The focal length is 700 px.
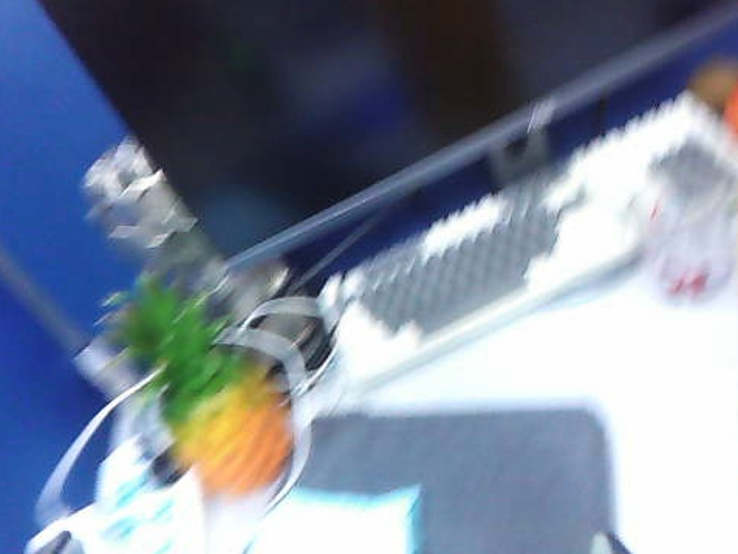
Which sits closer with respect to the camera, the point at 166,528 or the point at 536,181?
the point at 166,528

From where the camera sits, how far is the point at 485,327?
674 millimetres

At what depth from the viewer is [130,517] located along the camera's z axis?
652mm

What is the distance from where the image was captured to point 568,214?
695 millimetres

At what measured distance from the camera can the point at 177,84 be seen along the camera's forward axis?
1.701 ft

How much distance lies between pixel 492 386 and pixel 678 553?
213 millimetres

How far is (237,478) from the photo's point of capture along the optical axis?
0.630 metres

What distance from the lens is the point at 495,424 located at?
0.576m

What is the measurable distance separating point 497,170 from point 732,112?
0.232 metres

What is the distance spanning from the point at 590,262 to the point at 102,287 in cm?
49.8

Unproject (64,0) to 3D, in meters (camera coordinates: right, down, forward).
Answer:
(-0.201, -0.183, 0.472)

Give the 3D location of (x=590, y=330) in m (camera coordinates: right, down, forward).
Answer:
(0.204, 0.049, 0.640)

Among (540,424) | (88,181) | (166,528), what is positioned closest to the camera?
(540,424)

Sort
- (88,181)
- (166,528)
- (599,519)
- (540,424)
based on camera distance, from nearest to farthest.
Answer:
(599,519), (540,424), (166,528), (88,181)

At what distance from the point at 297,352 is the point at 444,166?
246mm

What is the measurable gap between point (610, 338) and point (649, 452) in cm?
12.2

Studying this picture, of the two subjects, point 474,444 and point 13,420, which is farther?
point 13,420

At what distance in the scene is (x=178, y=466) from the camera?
25.33 inches

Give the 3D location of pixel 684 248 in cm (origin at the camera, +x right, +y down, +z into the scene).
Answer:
(26.5, -2.4, 57.9)

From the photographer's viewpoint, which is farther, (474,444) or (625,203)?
(625,203)

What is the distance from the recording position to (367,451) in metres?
0.613

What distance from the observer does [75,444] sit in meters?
0.718

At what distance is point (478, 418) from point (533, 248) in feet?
0.621
